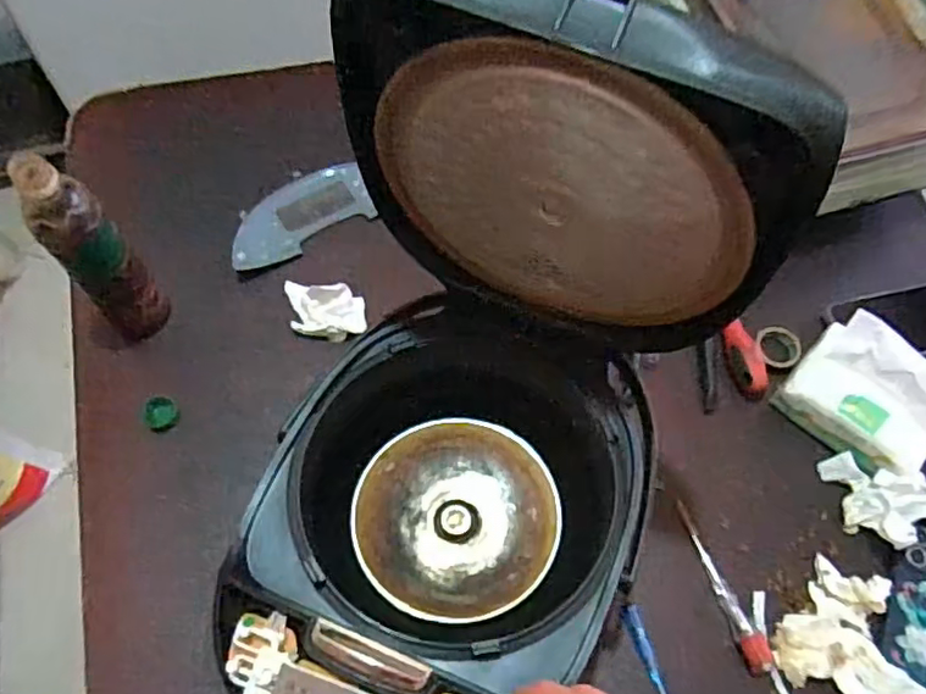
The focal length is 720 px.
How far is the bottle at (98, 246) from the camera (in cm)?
64.3
